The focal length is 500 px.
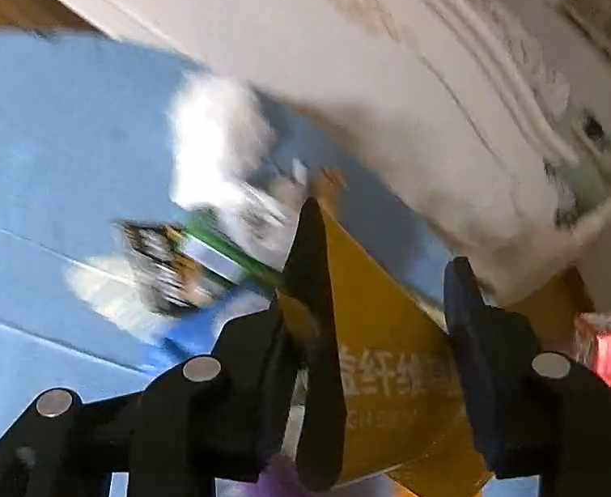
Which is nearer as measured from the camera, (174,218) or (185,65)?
(174,218)

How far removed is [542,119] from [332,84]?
508 millimetres

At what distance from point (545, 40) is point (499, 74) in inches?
85.98

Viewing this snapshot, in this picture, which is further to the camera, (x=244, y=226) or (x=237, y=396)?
(x=244, y=226)

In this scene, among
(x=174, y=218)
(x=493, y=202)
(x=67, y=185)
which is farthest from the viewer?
(x=493, y=202)

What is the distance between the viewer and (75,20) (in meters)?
1.17

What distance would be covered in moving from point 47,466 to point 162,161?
27.1 centimetres

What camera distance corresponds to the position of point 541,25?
267.9 cm

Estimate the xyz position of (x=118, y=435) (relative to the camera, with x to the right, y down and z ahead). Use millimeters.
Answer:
(-31, 31, 73)

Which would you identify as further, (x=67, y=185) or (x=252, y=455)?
(x=67, y=185)

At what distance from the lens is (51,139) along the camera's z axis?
25.7 centimetres

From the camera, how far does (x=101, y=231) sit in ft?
0.83

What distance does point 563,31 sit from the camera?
259.5 centimetres

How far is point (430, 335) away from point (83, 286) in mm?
182

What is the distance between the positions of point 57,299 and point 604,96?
3.10 metres

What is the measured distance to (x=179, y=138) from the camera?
31.1 cm

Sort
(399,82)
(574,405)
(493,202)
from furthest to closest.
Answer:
(493,202) > (399,82) > (574,405)

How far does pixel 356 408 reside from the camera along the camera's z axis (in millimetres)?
94

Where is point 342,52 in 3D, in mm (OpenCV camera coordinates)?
(75, -420, 1015)

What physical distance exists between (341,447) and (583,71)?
3174 millimetres

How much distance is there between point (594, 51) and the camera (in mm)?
2491

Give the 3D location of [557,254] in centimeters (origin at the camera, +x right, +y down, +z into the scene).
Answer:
(74.3, 4.0, 136.2)

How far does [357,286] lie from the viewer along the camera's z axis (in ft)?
0.34
